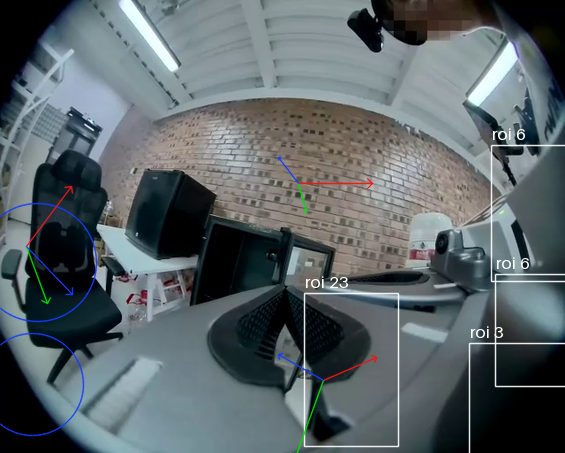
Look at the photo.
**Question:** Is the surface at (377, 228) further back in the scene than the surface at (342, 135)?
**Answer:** no

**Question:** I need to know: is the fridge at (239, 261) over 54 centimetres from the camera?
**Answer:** yes

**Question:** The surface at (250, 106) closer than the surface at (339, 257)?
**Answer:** no

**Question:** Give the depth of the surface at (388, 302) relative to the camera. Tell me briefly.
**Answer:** The surface at (388, 302) sits about 6.5 centimetres away.

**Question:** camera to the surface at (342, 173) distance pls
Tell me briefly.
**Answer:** Estimated at 90.0 centimetres.

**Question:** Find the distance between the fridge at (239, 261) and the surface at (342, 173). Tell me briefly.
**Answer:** Roughly 94.5 centimetres.

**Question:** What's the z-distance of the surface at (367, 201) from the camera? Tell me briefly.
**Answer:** It's about 84.8 centimetres away.

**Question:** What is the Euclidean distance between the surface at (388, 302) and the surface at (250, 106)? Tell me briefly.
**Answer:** They're about 176.1 centimetres apart.

